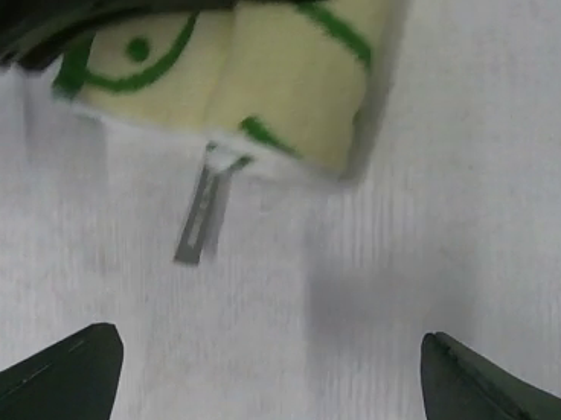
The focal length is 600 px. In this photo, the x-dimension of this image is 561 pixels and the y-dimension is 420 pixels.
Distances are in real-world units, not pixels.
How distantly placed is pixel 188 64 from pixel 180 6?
0.047m

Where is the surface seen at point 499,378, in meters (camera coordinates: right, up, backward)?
(0.040, -0.030, -0.105)

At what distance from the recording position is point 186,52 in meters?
0.256

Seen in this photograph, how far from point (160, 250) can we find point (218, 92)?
0.087 metres

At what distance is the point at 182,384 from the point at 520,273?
15.4 centimetres

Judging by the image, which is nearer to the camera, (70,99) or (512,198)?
(512,198)

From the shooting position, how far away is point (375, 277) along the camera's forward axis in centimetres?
24.2

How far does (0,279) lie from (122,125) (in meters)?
0.105

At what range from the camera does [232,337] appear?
26.2cm

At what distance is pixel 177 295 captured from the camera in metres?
0.272

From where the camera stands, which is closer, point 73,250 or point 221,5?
point 221,5

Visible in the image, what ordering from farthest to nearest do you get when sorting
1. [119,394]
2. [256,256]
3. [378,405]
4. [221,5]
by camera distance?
[119,394] → [256,256] → [378,405] → [221,5]

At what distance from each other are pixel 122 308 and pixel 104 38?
12.0 cm

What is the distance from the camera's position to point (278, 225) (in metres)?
0.257

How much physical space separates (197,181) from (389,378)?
119mm

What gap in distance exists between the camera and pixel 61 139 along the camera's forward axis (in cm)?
29.5

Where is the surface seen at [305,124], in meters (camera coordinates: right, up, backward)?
(0.009, 0.029, -0.210)

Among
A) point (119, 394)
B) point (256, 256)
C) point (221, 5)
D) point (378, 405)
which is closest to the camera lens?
point (221, 5)

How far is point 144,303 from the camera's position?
10.91 inches

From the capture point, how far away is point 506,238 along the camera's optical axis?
0.742ft

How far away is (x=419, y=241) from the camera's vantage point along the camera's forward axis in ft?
0.777

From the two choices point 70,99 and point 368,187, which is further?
point 70,99

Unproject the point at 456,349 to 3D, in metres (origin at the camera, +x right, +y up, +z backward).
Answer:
(0.037, -0.029, -0.123)
